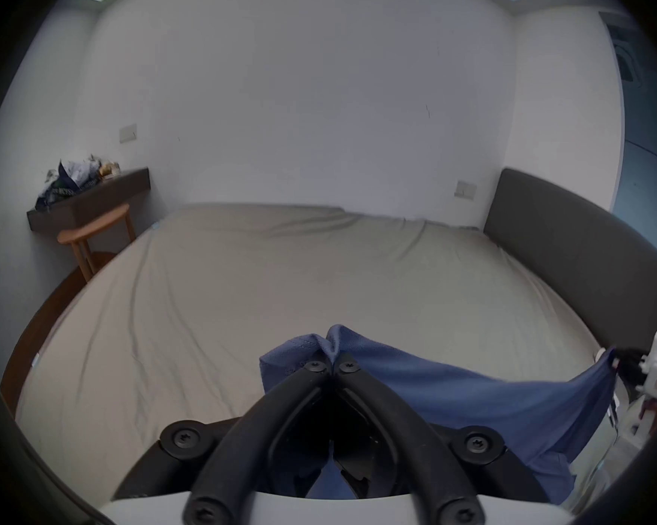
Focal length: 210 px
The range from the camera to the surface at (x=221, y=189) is 1.070 m.
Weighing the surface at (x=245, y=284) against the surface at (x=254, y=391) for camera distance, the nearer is the surface at (x=254, y=391).
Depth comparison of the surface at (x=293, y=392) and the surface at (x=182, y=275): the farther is the surface at (x=182, y=275).
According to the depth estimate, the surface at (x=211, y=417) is 0.265 m from the camera.
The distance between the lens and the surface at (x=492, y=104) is 0.818 m.
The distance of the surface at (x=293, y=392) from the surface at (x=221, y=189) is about 1.248 m.
